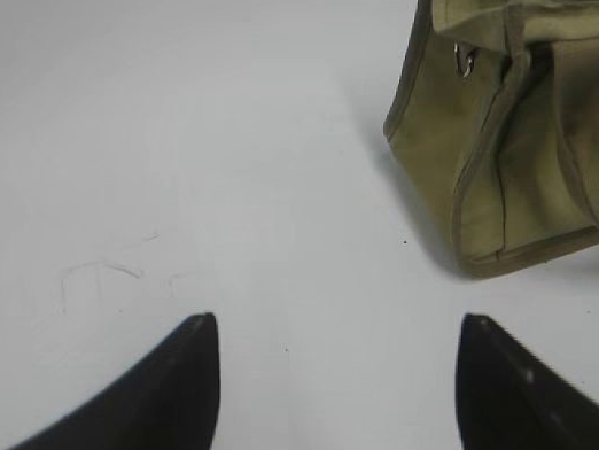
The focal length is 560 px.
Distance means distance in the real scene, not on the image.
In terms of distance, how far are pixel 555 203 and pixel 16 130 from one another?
40.1 centimetres

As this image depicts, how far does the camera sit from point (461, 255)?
1.096ft

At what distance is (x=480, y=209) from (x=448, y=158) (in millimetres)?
40

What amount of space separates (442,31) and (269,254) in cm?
17.6

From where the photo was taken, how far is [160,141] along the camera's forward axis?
0.443 m

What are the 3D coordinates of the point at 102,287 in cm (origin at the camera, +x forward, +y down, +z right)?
(35.8, 3.8, -12.1)

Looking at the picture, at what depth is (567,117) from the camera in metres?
0.260

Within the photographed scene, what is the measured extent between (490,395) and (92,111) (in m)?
0.441

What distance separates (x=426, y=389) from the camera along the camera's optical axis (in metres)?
0.303

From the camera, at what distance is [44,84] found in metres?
0.498

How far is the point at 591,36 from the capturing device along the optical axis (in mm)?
227

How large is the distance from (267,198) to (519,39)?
213 millimetres

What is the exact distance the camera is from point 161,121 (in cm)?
45.8

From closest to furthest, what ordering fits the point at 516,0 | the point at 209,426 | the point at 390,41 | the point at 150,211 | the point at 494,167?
the point at 209,426 → the point at 516,0 → the point at 494,167 → the point at 150,211 → the point at 390,41

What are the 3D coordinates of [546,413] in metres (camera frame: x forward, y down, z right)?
(0.079, 0.027, 0.035)

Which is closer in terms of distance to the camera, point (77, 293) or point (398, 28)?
point (77, 293)

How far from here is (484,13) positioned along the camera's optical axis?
0.769 feet

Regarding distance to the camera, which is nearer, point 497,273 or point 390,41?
point 497,273

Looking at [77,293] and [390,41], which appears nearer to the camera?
[77,293]

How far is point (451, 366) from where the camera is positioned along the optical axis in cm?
31.0

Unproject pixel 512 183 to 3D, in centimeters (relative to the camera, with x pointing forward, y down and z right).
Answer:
(30.5, -2.3, 11.7)

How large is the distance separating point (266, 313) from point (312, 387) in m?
0.053

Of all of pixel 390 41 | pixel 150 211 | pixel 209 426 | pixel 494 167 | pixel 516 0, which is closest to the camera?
pixel 209 426
